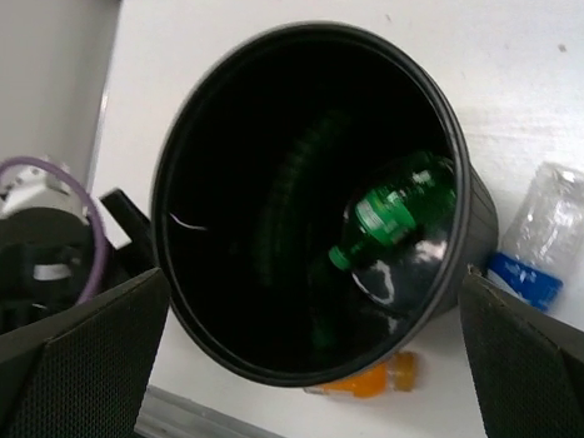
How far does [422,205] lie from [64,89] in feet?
2.243

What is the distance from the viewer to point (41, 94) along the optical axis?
2.790 feet

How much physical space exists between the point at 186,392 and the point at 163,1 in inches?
23.92

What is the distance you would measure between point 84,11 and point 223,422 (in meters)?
0.728

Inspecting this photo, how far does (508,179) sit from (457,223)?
27.5 centimetres

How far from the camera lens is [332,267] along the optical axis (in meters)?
0.549

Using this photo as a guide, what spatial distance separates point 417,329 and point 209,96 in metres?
0.228

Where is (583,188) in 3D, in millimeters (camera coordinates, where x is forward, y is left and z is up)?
(450, -282, 30)

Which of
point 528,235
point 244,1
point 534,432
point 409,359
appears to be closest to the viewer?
point 534,432

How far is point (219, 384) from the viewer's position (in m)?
0.673

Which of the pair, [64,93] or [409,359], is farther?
[64,93]

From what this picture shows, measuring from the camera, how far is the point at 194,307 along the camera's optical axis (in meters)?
0.366

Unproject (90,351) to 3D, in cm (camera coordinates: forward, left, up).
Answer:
(10.6, 4.2, -2.8)

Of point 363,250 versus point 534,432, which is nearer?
point 534,432

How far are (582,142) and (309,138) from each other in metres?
0.269

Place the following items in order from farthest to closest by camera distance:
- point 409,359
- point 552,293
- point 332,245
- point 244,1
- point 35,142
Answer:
point 35,142 > point 244,1 > point 332,245 > point 409,359 > point 552,293

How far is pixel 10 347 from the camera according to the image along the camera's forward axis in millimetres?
91

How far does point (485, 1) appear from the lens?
0.523 metres

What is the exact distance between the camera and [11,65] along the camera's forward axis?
0.806 m

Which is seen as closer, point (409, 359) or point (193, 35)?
point (409, 359)

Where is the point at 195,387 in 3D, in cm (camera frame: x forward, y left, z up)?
(69.6, 13.4, -23.6)

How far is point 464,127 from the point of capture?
0.523 meters

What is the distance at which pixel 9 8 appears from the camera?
31.06 inches
